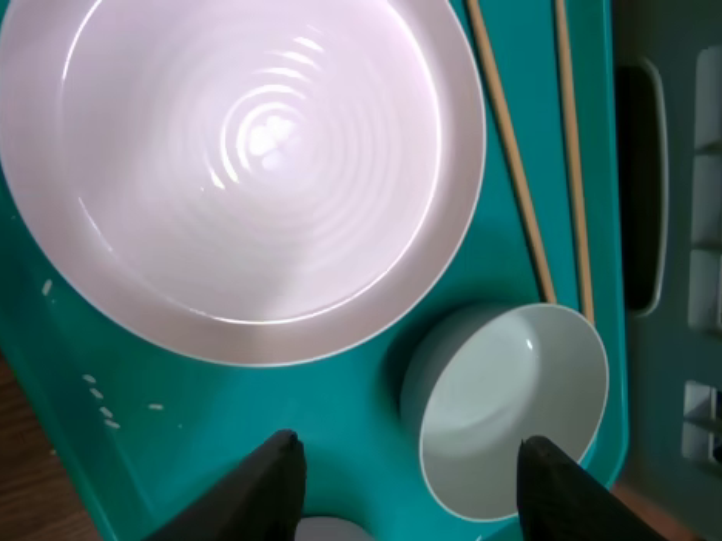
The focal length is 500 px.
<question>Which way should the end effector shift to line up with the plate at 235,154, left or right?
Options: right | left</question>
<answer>left</answer>
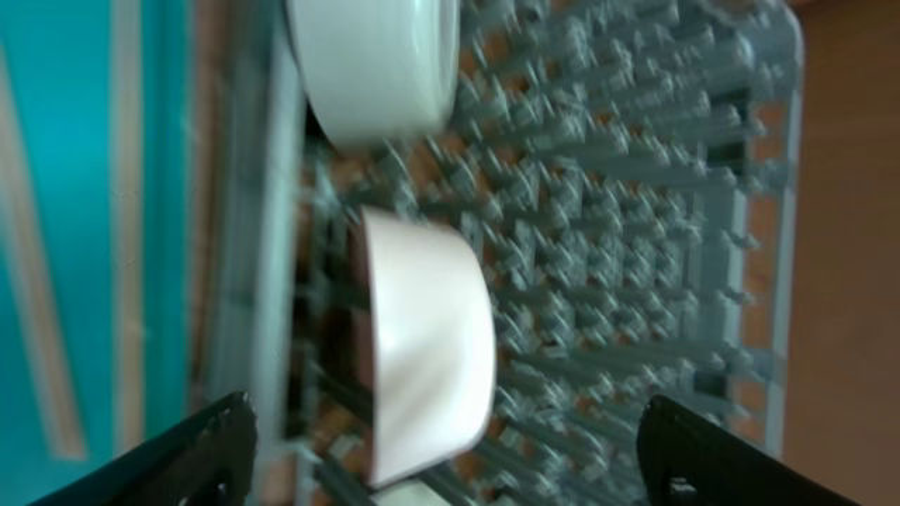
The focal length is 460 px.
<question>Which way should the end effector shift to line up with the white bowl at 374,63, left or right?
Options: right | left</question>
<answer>left</answer>
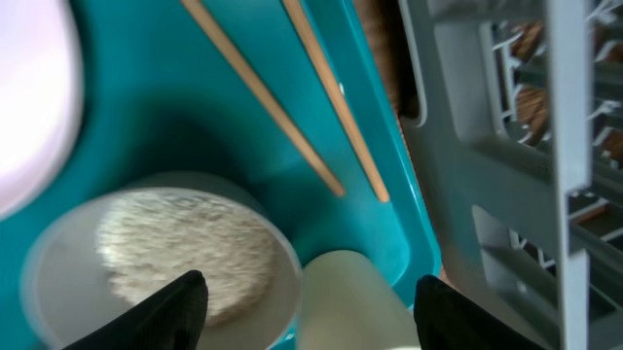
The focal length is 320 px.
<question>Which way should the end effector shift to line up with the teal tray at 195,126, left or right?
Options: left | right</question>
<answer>left</answer>
